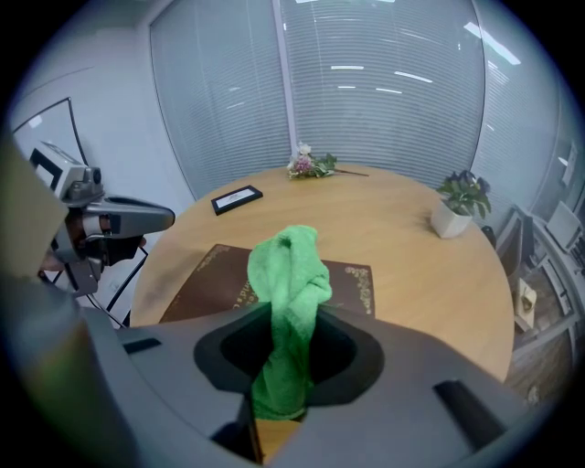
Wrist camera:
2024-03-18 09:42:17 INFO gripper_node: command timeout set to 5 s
**Camera distance of the point at (207, 280)? Give it in cm. Roughly is fine. Number only.**
15

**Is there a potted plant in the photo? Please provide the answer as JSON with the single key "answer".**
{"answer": "yes"}

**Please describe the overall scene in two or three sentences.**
A gripper holds a green cloth above a rounded wooden table, on which lie a dark brown mat with gold decoration, a black-framed item, some flowers and a plant in a white pot. Behind the table are glass panels with closed blinds, and another gripper-like device is visible on the left. Shelving holding various items stands on the right.

**What's the depth of point (293, 284) in this frame? Give it in cm. Roughly is fine. Number only.**
9

**is point (299, 139) behind point (278, 281) depth-wise
Answer yes or no.**
yes

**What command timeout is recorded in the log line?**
The recorded command timeout is 5 s.

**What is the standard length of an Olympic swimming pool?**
50 metres

**Please tell me whether point (362, 290) or the cloth at (288, 274) is farther from the camera.**
point (362, 290)

